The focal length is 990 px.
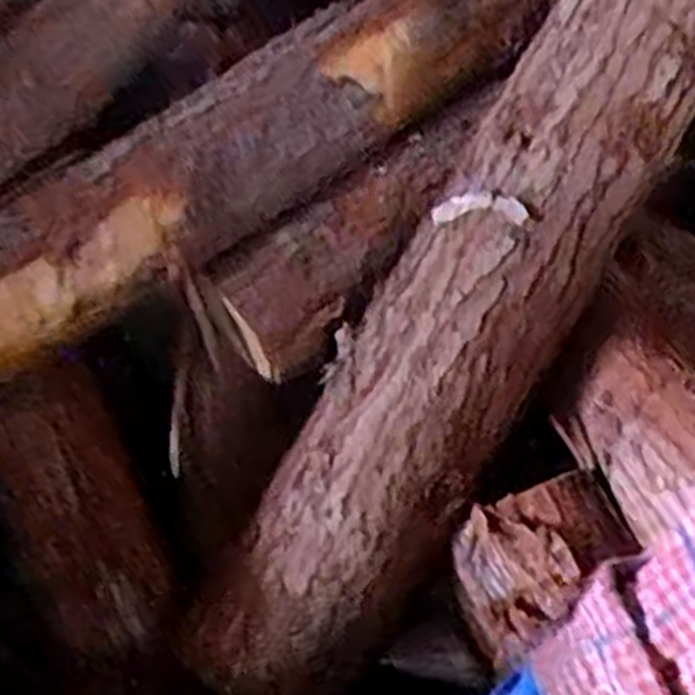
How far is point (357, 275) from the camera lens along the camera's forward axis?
0.628 metres

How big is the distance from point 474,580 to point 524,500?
0.057 meters

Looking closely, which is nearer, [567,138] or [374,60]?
[567,138]

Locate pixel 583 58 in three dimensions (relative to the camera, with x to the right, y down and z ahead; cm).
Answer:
(13.8, -16.9, 57.3)

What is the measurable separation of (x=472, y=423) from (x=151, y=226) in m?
0.225

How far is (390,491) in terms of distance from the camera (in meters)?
0.549

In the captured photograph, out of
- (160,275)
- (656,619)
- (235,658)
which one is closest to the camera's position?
(656,619)

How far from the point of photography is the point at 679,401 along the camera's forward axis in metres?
0.567

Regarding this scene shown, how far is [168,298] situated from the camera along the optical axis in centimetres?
62.7

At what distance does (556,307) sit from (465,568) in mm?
164

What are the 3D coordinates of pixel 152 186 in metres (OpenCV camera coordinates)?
(-0.114, -0.095, 0.601)

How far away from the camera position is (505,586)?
0.557 m

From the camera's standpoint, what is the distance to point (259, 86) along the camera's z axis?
24.19 inches

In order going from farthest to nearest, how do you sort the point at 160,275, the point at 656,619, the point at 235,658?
the point at 160,275
the point at 235,658
the point at 656,619

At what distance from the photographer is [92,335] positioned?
621 millimetres

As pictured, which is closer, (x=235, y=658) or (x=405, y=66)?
(x=235, y=658)

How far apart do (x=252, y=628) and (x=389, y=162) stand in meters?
0.308

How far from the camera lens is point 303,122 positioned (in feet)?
2.012

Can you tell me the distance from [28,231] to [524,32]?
351 millimetres

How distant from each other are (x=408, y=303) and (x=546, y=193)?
101mm

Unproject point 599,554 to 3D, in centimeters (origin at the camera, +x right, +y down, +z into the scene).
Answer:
(14.7, 12.1, 55.9)

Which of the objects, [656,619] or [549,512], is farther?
[549,512]

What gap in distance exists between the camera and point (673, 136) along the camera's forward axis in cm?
59.0
